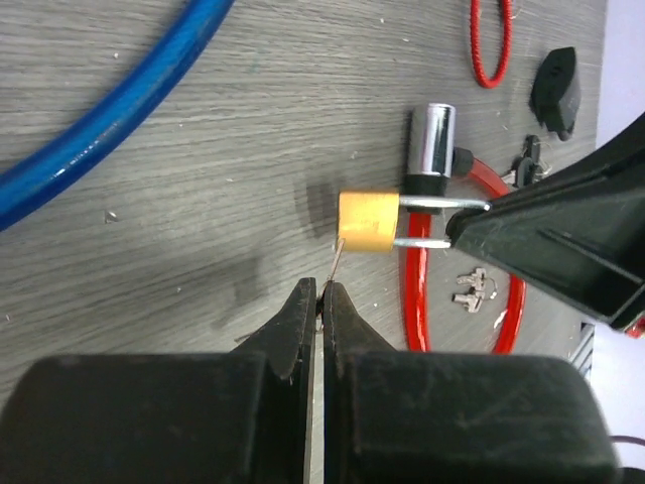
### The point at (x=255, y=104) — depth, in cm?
Close to 16 cm.

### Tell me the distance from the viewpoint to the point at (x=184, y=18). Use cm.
The point at (x=184, y=18) sits about 13 cm away.

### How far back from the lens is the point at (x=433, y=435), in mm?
It's about 31 mm away.

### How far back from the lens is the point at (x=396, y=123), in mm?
Approximately 221 mm.

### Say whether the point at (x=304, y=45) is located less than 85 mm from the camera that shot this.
no

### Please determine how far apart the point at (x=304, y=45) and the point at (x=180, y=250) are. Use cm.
Looks like 10 cm.

